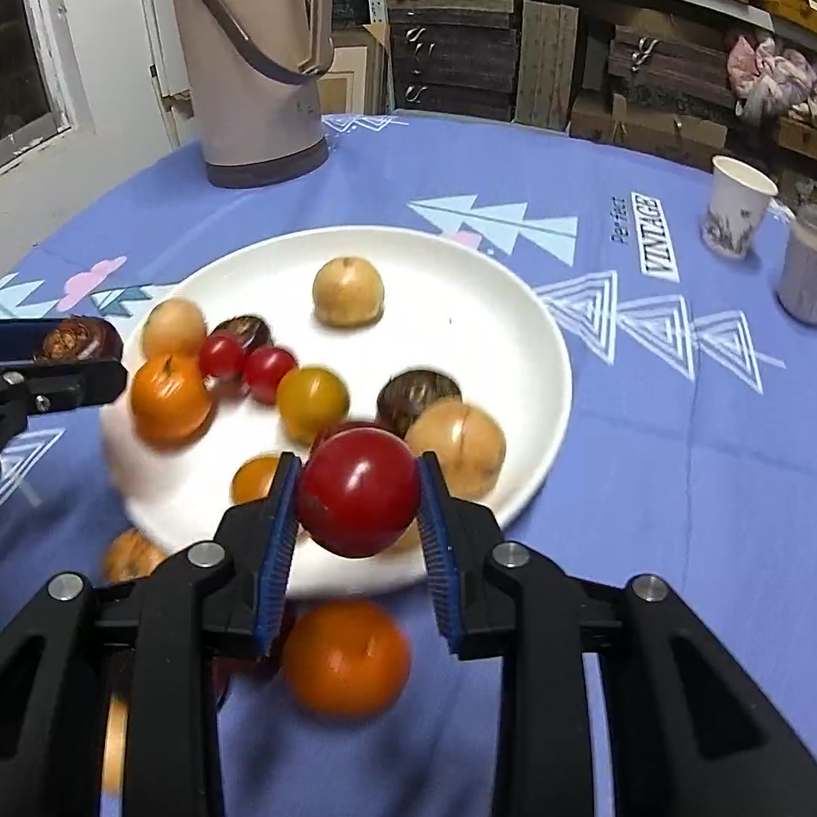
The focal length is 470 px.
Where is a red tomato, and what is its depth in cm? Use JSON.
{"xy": [360, 487], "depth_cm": 10.3}
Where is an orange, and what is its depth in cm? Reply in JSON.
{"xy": [344, 652], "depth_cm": 13.6}
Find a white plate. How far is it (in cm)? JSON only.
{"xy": [462, 316], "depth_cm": 29.6}
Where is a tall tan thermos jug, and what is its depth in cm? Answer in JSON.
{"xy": [255, 58], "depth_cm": 39.7}
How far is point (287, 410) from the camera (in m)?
0.225
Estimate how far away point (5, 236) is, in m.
1.053
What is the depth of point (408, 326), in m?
0.298
